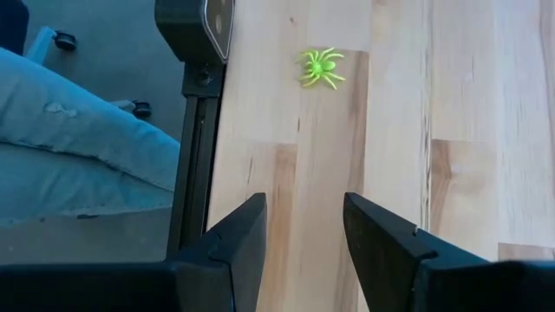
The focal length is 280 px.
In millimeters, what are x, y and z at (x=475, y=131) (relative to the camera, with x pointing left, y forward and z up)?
(-128, 187, 17)

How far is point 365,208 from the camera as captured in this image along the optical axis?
90 millimetres

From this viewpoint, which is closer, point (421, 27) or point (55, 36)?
point (421, 27)

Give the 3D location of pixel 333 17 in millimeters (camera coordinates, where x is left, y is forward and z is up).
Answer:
(-34, 195, 96)

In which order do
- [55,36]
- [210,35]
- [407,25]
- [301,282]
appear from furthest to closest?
[55,36] → [407,25] → [301,282] → [210,35]

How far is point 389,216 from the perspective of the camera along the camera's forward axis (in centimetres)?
8.5

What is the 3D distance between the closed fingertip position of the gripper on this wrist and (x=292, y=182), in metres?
0.069

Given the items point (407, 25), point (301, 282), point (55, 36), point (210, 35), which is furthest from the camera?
point (55, 36)

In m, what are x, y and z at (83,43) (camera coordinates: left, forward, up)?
(0.808, 1.124, 0.455)

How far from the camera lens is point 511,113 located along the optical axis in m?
0.189

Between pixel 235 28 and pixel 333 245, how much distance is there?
0.157 meters

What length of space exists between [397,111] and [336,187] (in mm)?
66

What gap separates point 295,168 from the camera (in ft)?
0.589

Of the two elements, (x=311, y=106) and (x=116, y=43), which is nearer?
(x=311, y=106)

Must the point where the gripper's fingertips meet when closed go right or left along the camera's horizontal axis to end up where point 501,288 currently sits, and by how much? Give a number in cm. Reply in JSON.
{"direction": "right", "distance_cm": 2.0}

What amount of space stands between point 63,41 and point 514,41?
1.387 meters

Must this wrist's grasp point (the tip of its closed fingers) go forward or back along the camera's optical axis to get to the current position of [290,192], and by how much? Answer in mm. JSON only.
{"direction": "forward", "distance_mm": 68}

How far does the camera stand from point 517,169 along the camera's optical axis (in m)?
0.184

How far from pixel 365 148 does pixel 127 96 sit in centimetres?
115.3

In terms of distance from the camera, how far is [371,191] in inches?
7.05

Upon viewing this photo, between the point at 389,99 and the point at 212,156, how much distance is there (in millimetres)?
123

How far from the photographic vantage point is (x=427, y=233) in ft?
0.234

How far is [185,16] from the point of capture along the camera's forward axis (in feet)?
0.433

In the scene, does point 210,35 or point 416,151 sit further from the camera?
point 416,151

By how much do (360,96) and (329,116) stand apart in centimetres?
2.5

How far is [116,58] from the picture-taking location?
44.02 inches

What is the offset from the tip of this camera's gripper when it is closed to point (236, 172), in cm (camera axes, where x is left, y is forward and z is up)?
(4.1, 6.9, 0.8)
